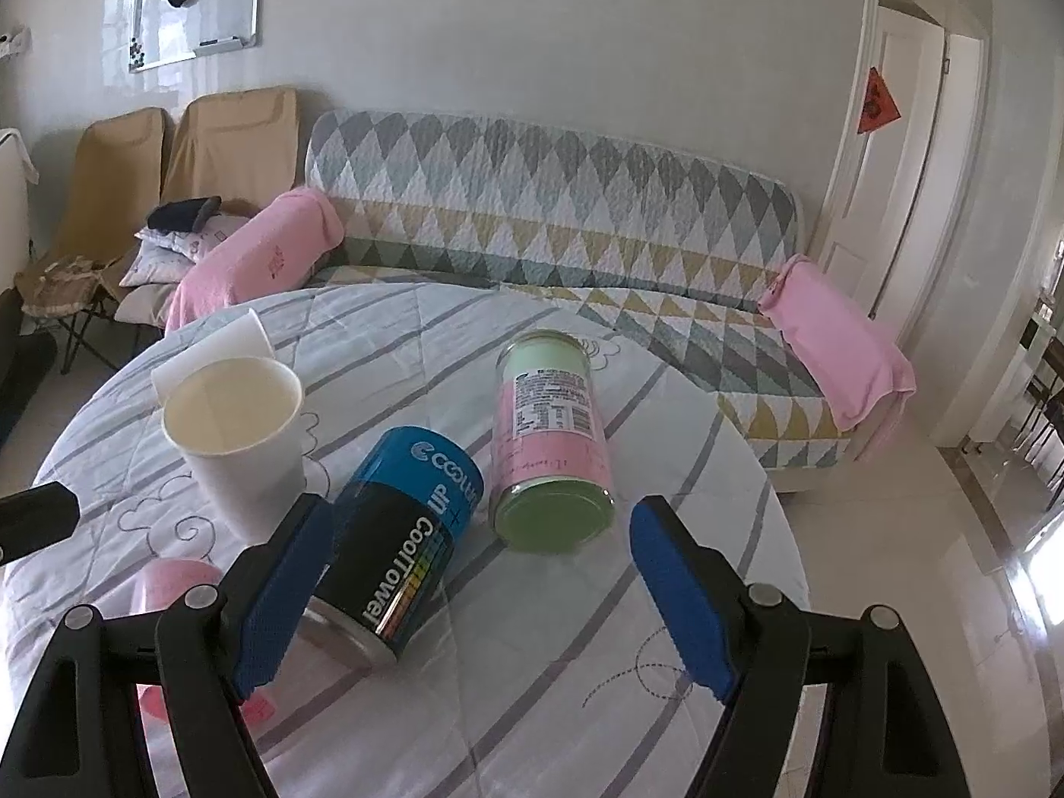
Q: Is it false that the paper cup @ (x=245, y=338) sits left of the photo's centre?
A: no
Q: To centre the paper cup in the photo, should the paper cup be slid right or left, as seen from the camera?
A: right
